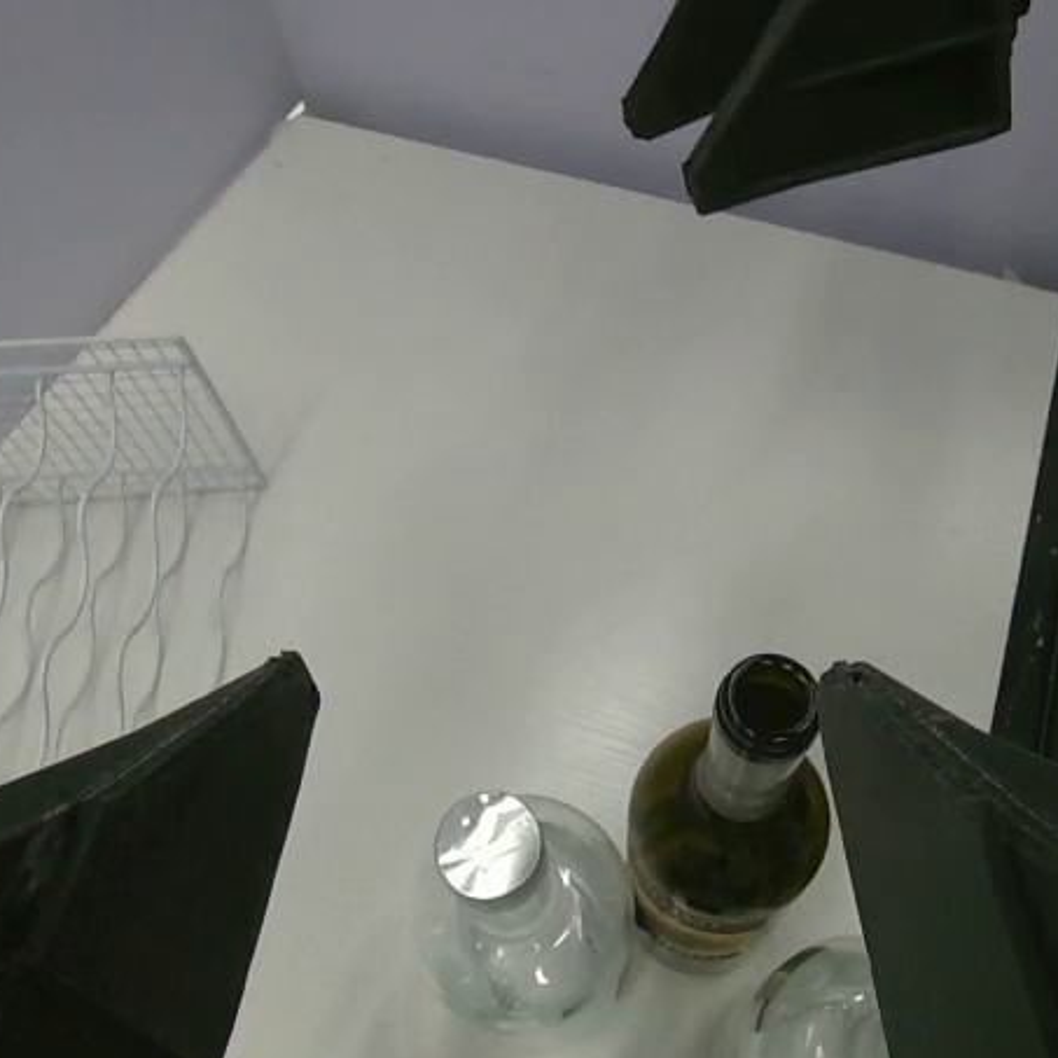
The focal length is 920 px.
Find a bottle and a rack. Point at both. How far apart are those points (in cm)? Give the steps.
Bottle: pixel (524, 898), depth ≈ 28.3 cm
Rack: pixel (57, 489), depth ≈ 63.3 cm
Offset across the image ≈ 39.1 cm
Depth offset = 63.3 − 28.3 = 35.0 cm
Straight-line distance = √(offset across the image² + depth offset²) = √(39.1² + 35.0²) = 52.5 cm
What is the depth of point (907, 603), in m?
0.583
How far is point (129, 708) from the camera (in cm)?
55.1
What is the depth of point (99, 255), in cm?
70.0
